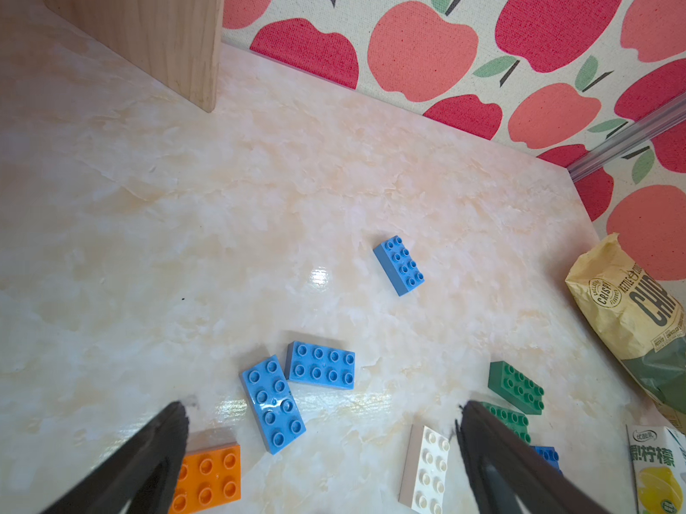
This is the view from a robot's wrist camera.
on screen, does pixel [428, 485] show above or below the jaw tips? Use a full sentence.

In the frame, pixel [428, 485] is below the jaw tips.

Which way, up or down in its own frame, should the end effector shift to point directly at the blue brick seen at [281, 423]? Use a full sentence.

For pointing at the blue brick seen at [281, 423], the required vertical shift in the tool frame is down.

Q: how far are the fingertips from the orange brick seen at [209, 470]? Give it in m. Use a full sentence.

From the end effector fingertips to the orange brick seen at [209, 470] it is 0.168m.

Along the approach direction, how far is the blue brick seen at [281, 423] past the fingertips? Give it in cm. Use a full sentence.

The remaining forward travel before the fingers are even with the blue brick seen at [281, 423] is 8.8cm.

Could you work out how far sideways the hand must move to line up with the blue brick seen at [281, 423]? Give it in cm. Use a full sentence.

The TCP must translate sideways to align with the blue brick seen at [281, 423], by 3.7cm to the left.

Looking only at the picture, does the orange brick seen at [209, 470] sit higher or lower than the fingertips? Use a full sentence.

The orange brick seen at [209, 470] is lower in the picture.

